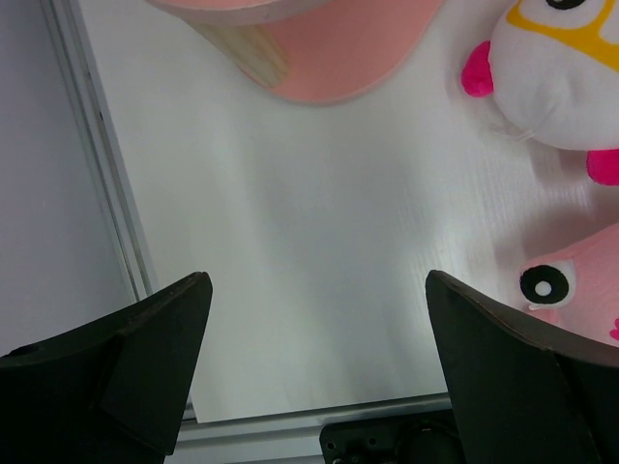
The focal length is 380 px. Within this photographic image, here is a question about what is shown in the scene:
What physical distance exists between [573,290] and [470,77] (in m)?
0.162

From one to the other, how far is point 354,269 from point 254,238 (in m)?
0.095

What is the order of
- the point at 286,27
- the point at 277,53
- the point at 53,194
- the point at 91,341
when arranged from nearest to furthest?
1. the point at 91,341
2. the point at 277,53
3. the point at 286,27
4. the point at 53,194

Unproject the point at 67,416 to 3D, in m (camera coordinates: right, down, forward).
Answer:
(-0.044, 0.033, 0.066)

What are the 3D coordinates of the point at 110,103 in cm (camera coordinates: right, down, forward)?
(-19.7, -12.5, 36.2)

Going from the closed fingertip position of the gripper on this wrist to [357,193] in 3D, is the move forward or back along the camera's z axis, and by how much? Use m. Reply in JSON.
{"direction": "forward", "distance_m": 0.174}

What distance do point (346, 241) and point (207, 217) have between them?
5.23 inches

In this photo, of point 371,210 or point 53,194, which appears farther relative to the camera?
point 53,194

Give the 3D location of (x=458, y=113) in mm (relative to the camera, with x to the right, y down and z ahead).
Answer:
(115, -94, 298)

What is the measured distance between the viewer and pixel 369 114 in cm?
31.2

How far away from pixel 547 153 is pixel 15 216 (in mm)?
448

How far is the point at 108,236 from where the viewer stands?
40.6 centimetres

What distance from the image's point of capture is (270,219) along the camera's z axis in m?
0.342

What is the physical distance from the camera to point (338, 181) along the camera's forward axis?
1.066ft

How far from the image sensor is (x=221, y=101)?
0.338 metres

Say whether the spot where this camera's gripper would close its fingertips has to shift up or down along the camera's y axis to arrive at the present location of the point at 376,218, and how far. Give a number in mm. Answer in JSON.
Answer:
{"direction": "up", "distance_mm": 31}

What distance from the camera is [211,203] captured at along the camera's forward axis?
1.156 ft

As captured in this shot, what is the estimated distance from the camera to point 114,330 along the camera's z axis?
88 millimetres

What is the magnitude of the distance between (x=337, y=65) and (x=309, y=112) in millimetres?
47

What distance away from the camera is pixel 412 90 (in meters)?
0.303

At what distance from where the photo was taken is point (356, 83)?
0.291 m

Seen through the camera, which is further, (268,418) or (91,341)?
(268,418)

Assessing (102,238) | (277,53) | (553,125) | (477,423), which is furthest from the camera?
(102,238)

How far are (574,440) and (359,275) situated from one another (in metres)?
0.266

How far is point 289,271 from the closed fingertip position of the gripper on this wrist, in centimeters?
19.7

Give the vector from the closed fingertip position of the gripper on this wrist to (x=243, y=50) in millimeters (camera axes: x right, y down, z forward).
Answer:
(-44, -130, 79)

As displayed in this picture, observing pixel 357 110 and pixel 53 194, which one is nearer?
pixel 357 110
